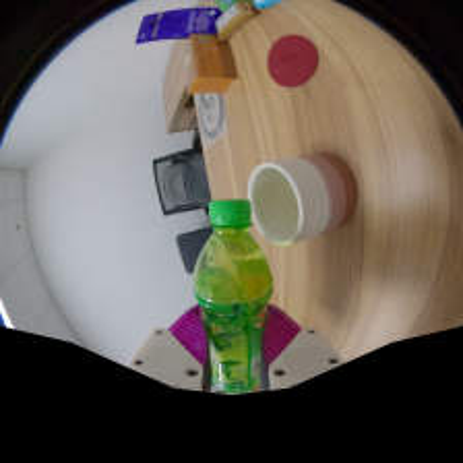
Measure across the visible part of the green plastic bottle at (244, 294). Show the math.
Real span ≈ 4.6 cm
Endpoints: (197, 300), (272, 292)
Span in pixels = √((272 − 197)² + (300 − 292)²) = 75 px
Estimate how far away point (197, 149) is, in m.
1.044
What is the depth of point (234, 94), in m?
0.263
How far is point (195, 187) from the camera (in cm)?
102.7
